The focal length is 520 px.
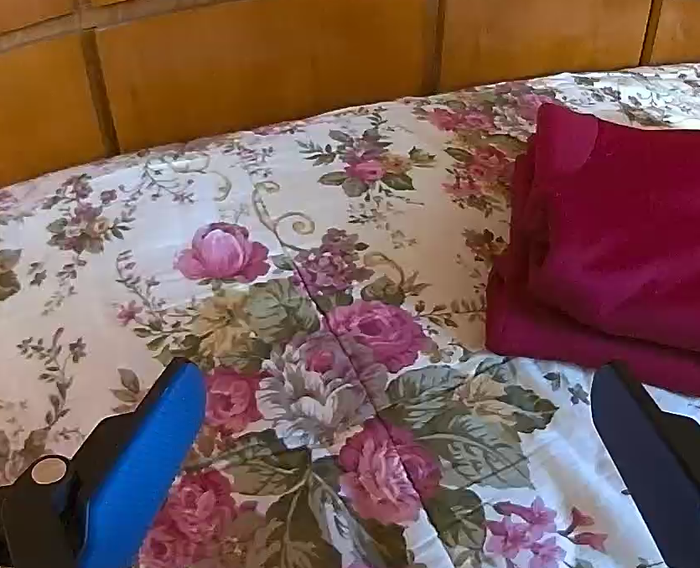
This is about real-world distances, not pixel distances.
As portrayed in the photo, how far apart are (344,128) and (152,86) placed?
219mm

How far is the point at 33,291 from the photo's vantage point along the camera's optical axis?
0.333 meters

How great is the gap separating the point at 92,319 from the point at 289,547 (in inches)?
7.82

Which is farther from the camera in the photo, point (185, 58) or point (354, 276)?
point (185, 58)

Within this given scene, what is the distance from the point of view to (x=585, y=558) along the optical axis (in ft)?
0.635

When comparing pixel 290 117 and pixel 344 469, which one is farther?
pixel 290 117

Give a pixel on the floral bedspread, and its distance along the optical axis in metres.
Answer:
(250, 304), 0.322 metres

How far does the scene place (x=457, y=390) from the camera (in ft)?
0.882

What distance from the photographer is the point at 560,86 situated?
55.9cm

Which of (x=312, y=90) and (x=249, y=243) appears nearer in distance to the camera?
(x=249, y=243)

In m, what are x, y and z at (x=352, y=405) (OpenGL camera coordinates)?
(0.001, -0.063, -0.265)

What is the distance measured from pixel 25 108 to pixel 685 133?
0.656 meters

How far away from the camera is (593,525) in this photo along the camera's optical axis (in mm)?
205

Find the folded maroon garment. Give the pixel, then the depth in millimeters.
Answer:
(644, 254), 247 millimeters

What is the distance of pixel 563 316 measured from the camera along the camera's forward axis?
0.844 ft

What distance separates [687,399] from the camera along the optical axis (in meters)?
0.249

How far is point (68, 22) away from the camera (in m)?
0.422

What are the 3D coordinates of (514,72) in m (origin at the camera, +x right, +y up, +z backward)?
(0.220, 0.284, -0.632)

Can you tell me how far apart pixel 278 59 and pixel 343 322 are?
35.3 cm
